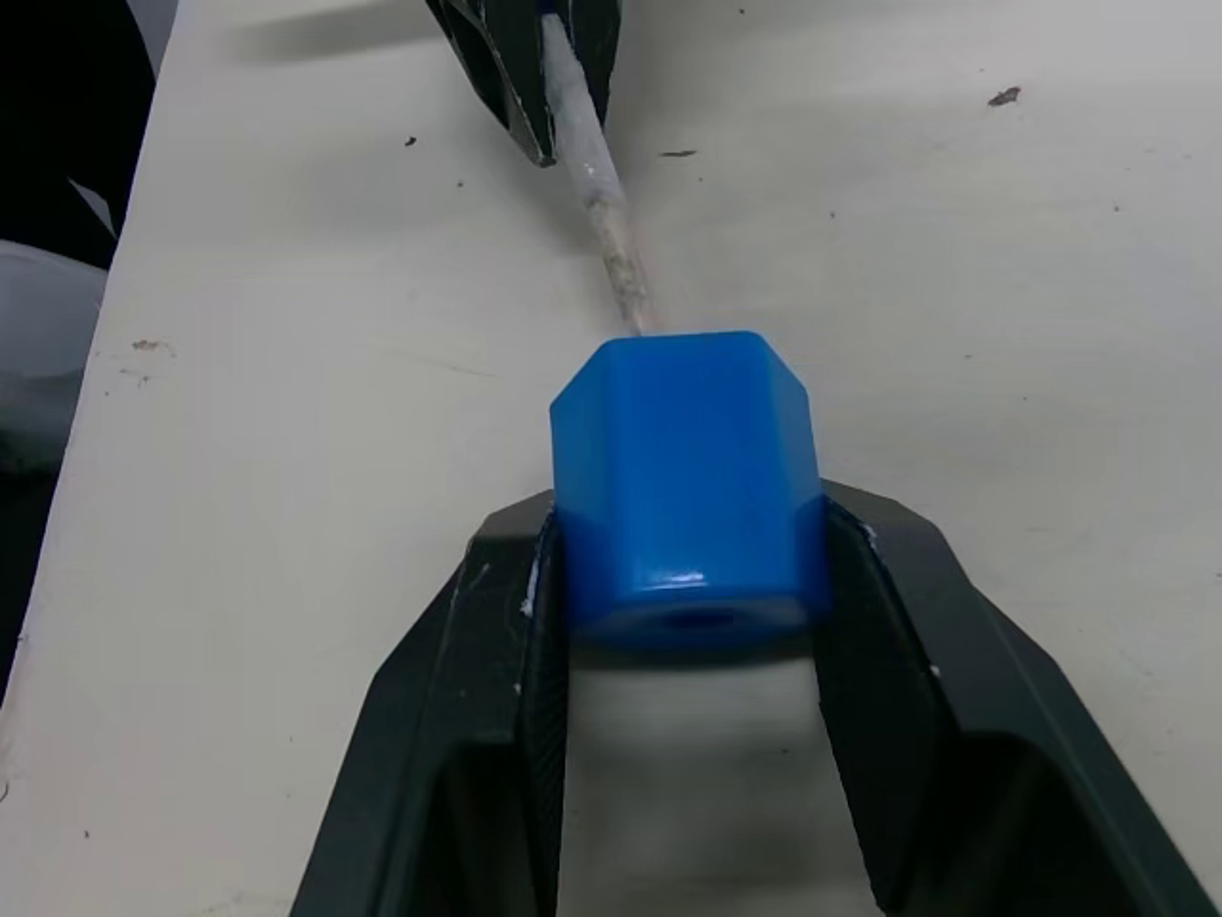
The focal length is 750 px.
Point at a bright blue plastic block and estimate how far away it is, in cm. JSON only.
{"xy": [690, 495], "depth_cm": 7.6}
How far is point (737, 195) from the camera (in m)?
0.13
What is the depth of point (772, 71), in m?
0.14
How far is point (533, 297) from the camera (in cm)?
12.3
